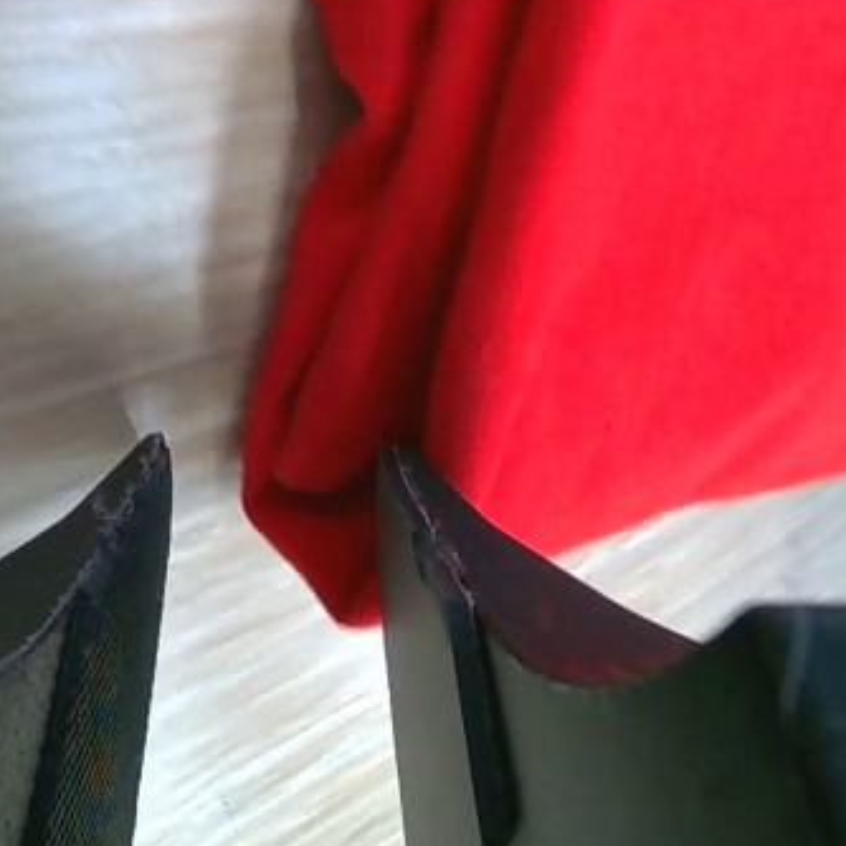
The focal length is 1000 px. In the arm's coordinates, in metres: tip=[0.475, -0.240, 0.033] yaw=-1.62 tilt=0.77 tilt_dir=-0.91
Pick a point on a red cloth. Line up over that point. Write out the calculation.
Red cloth: at (718, 13)
Spot straight below the gripper: (242, 431)
Offset right in the picture: about 0.074 m
Offset up in the picture: about 0.061 m
Picture right, in the arm's axes = (cos(yaw), sin(yaw)) = (cos(-1.62), sin(-1.62)) = (-0.049, -0.999)
Picture up, in the arm's axes = (-sin(yaw), cos(yaw)) = (0.999, -0.049)
Move = offset right * picture right + offset up * picture up = 0.074 * (-0.049, -0.999) + 0.061 * (0.999, -0.049) = (0.057, -0.077) m
Goal = tip + move = (0.475, -0.240) + (0.057, -0.077) = (0.532, -0.317) m
Length of the move = sqrt(0.057^2 + (-0.077)^2) = 0.096 m
Lined up before moving (within 0.02 m)? 0.096 >= 0.02, so no
